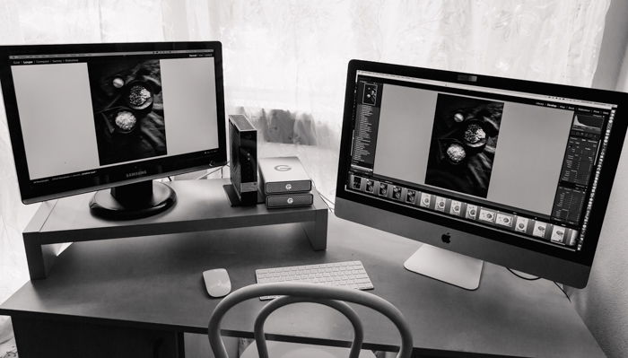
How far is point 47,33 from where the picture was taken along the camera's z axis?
1743mm

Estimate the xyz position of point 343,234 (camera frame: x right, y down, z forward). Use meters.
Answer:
(0.09, 0.17, 1.53)

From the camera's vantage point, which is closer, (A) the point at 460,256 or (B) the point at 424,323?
(B) the point at 424,323

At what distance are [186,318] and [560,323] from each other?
875 millimetres

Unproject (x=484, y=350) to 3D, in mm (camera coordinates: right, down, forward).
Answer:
(369, 370, 1066)

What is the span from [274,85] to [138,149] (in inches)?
22.8

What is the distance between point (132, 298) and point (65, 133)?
0.44 meters

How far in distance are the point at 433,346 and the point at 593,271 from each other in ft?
2.02

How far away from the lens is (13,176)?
1.85 meters

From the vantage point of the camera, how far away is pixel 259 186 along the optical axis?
1493 mm

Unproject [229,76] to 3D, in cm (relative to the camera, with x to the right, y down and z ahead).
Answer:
(-30, -36, 175)

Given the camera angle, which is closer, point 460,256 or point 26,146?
point 26,146

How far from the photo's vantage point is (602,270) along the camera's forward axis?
1.34m

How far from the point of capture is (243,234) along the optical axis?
151 centimetres

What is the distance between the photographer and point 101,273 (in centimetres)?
129

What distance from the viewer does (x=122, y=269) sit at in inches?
51.4

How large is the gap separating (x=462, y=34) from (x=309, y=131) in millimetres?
602

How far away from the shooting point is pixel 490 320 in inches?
45.8

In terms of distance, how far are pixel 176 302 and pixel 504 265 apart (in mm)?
810

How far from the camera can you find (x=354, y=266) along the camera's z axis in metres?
1.34
